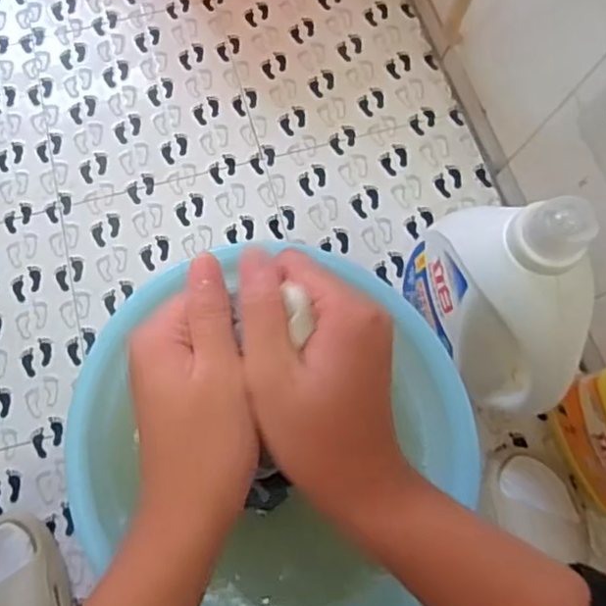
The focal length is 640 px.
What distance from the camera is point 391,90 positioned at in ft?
3.159

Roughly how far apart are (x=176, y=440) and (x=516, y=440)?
664 millimetres

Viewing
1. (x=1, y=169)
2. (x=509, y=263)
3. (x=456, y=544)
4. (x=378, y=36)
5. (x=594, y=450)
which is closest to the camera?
(x=456, y=544)

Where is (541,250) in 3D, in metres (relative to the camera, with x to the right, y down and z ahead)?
(0.198, -0.049, 0.583)

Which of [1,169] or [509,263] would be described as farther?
[1,169]

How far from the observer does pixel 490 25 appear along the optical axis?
0.823 metres

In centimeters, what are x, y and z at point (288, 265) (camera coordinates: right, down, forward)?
(-0.8, -1.9, 31.4)

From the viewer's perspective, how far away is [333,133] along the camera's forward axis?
3.090ft

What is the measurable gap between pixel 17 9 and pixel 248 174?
0.488 meters

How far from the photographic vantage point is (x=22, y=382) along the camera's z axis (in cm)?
81.5

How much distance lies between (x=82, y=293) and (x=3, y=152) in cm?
26.0

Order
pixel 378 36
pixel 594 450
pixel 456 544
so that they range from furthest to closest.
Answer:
pixel 378 36 > pixel 594 450 > pixel 456 544

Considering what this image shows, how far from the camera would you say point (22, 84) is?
0.913 metres

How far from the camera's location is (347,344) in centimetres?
29.8

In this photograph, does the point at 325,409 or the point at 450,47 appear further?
the point at 450,47

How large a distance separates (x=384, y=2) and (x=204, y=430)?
90.2 cm

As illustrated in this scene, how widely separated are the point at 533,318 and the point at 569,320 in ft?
0.095

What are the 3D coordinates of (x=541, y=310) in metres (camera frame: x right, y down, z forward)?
(0.206, 0.001, 0.616)

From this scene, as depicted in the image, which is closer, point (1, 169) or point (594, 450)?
point (594, 450)

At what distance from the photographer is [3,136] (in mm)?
891

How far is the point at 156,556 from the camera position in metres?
0.291

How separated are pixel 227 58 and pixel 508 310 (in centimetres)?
58.8

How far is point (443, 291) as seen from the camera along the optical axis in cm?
72.6
